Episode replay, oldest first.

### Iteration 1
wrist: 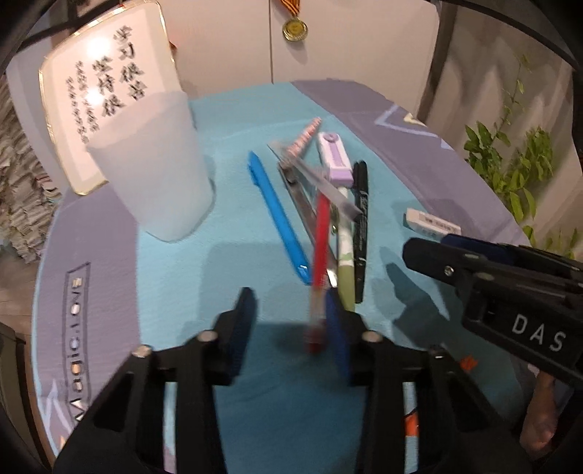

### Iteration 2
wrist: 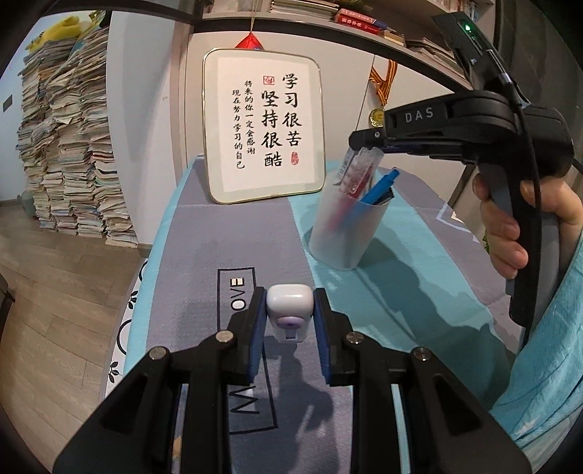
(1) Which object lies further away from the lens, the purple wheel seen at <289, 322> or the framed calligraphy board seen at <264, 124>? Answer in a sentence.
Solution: The framed calligraphy board is deeper.
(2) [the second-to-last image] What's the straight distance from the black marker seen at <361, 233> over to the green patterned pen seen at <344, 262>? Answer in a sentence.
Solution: The distance is about 28 mm.
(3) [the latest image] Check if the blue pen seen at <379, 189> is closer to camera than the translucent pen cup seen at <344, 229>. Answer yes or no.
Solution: yes
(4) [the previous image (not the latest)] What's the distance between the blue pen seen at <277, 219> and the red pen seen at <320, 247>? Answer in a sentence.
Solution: It's about 40 mm.
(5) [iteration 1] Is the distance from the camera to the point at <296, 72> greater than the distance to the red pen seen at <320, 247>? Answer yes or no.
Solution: yes
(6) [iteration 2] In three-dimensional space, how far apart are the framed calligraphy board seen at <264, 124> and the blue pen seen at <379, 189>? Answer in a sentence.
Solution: The distance is about 209 mm.
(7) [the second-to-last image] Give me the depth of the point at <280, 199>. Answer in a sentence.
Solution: The depth is 182 mm.
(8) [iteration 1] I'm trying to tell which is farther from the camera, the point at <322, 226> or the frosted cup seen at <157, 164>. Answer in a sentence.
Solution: That would be the point at <322, 226>.
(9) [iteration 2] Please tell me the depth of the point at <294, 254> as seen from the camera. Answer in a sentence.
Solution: Its depth is about 261 mm.
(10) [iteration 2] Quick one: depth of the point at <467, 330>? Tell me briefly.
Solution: Depth: 201 mm.
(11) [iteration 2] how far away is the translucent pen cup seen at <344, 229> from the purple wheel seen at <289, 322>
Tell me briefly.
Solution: Roughly 128 mm.
